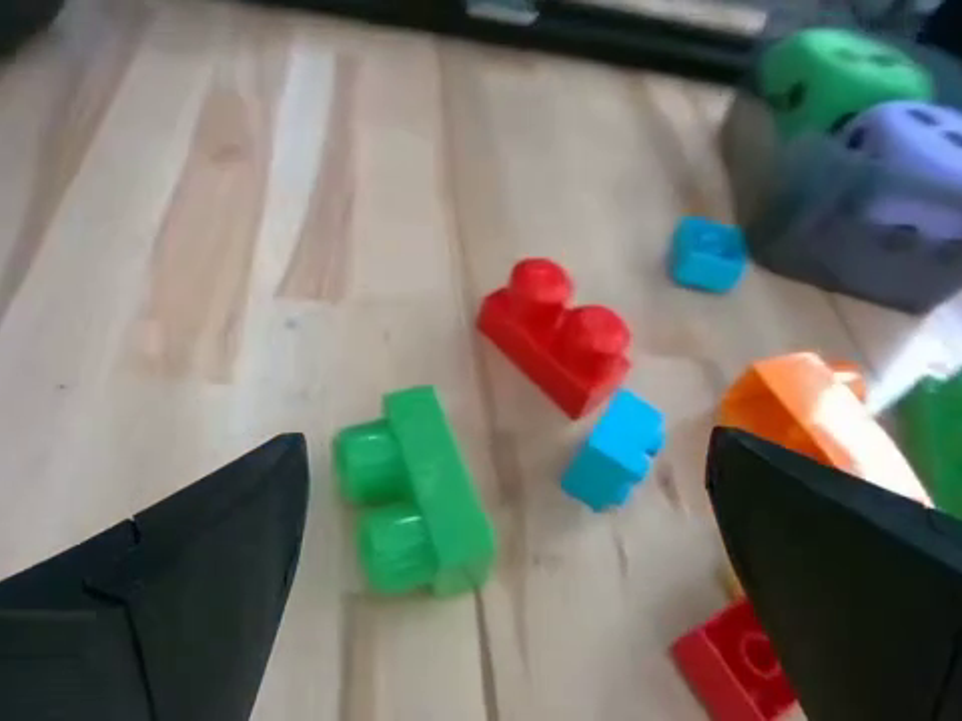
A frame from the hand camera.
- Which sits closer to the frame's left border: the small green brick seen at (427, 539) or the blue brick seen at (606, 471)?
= the small green brick
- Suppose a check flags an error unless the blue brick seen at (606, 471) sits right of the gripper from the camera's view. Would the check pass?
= yes
